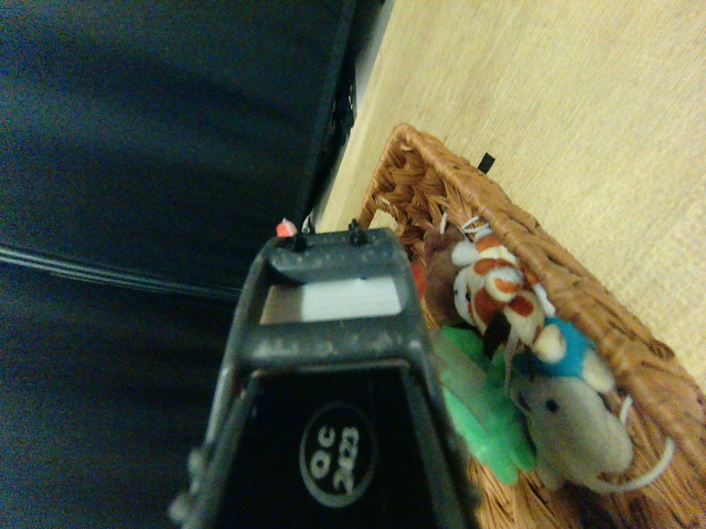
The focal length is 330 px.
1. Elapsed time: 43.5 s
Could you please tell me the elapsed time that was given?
43.5 seconds
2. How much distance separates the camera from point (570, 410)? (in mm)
In camera coordinates, point (570, 410) has a depth of 128 mm.
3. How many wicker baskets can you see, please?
There is one wicker basket.
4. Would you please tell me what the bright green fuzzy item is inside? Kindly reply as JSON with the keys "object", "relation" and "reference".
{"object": "bright green fuzzy item", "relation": "in", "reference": "wicker basket"}
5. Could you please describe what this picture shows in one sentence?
A dark gripper reaches over a tan wicker basket of small plush toys on a light wood-look surface, with a dark area crossed by a cable on the left.
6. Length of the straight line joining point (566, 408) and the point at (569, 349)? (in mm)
A string stretched from point (566, 408) to the point at (569, 349) would measure 24 mm.
